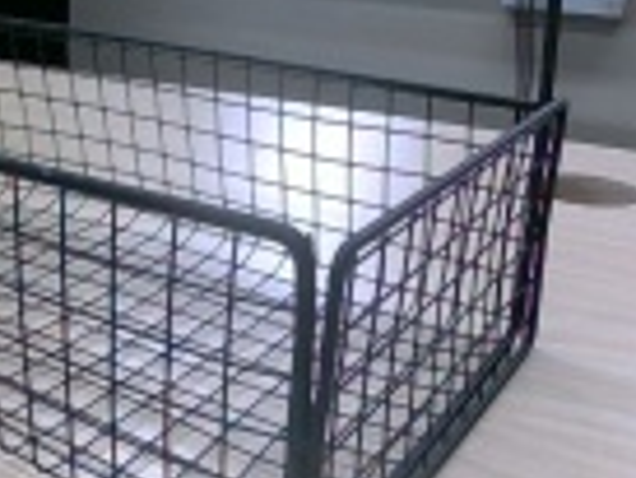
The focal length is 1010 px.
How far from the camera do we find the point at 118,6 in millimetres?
1268

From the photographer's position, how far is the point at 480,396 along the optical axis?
0.284 meters

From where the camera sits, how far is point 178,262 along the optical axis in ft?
1.201

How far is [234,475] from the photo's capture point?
244 mm

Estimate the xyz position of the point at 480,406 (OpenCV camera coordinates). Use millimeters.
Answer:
(43, 46, 282)

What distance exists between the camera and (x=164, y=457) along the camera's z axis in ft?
0.796

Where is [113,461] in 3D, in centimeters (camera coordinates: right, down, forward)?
(-5.0, 5.4, 24.3)

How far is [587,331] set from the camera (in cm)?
33.7

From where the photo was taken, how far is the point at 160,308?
32.9cm

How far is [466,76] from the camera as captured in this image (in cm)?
107.2

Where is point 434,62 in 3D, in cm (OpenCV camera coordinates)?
(12.0, -18.7, 108.7)

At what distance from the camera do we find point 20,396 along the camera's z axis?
272 mm

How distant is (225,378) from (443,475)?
0.208ft
